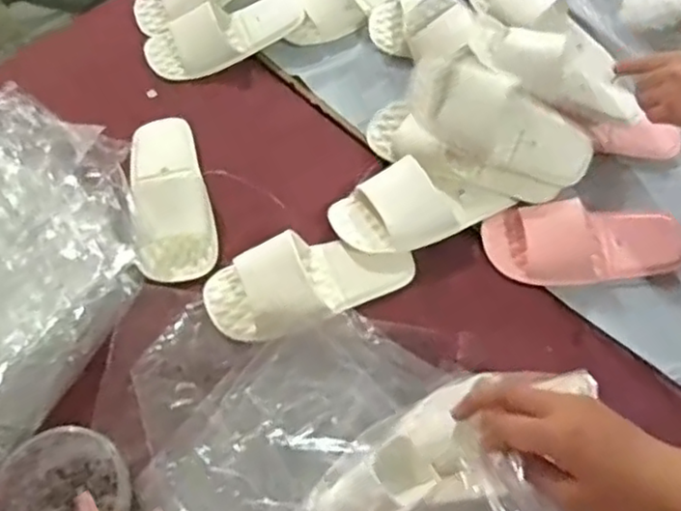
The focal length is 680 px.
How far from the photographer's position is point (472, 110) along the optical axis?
75.9 centimetres

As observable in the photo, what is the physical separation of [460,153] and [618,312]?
0.254 metres

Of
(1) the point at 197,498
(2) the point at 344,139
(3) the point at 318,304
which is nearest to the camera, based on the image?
(1) the point at 197,498

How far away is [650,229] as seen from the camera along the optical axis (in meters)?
0.767

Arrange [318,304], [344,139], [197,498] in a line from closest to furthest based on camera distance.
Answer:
[197,498] → [318,304] → [344,139]

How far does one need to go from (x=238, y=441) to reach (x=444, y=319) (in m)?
0.258

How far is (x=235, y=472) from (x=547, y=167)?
1.550 feet

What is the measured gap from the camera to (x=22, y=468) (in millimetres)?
654

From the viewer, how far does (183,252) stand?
2.593ft

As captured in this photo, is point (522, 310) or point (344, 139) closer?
point (522, 310)

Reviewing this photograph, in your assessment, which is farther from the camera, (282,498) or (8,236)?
(8,236)

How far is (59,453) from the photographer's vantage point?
674 millimetres

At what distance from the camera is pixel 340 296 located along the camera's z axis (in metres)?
0.767

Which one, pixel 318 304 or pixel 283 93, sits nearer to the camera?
pixel 318 304

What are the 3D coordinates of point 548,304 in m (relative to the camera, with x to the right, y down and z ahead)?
(0.238, 0.054, 0.768)

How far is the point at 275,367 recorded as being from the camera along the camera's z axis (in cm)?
72.2

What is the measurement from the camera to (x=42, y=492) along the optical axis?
25.31 inches

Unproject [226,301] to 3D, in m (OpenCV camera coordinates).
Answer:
(-0.124, 0.048, 0.766)

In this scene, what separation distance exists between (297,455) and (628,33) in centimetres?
69.1

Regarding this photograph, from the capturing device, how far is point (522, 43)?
30.34 inches

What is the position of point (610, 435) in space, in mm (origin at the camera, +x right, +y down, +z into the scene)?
(164, 107, 415)

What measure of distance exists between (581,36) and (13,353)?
2.573ft

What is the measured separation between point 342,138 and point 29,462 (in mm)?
489
